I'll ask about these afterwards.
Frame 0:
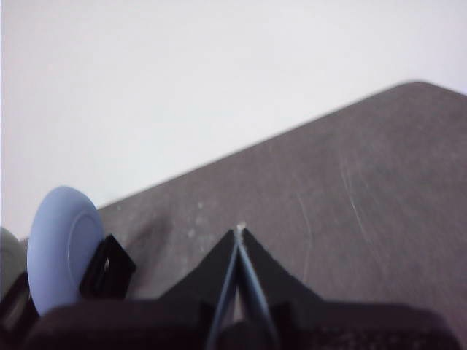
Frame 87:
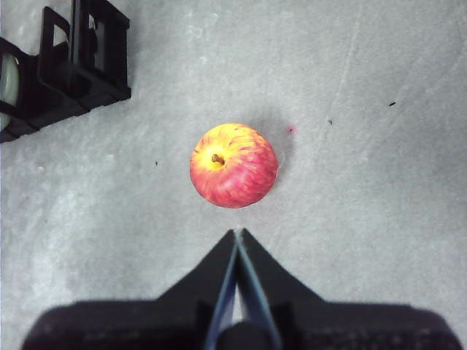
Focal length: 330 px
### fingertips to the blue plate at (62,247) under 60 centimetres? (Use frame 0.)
yes

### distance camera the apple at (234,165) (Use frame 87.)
26.6 centimetres

